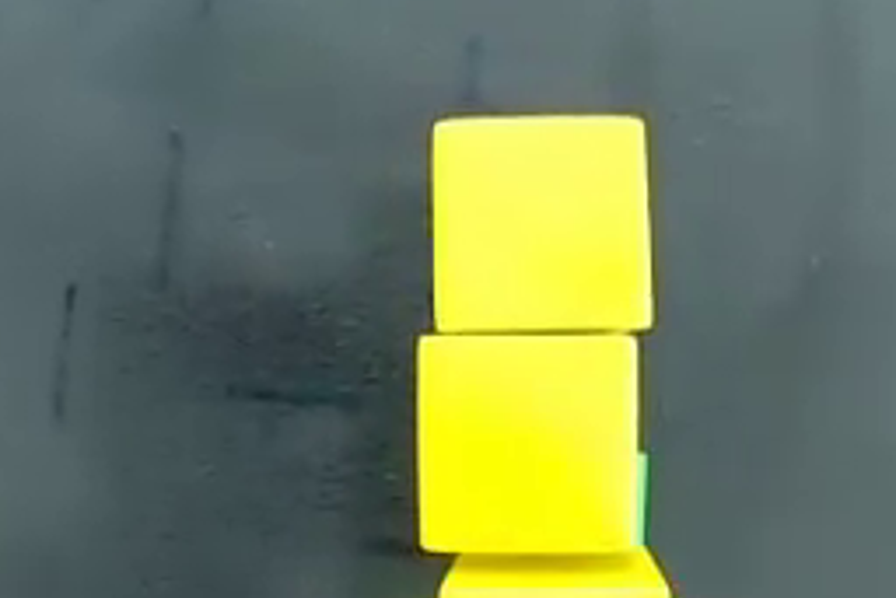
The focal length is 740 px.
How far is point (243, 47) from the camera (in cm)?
19.1
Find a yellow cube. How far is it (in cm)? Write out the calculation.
Position in the image: (537, 197)
Opposite edges: (540, 117), (540, 330)
Size in the image = 330 - 117 = 213 px
Actual size ≈ 3.1 cm
Distance from the camera = focal length × actual size / size in the image = 740 × 3.1 / 213 = 10.8 cm
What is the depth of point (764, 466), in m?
0.191
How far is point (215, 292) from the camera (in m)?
0.189
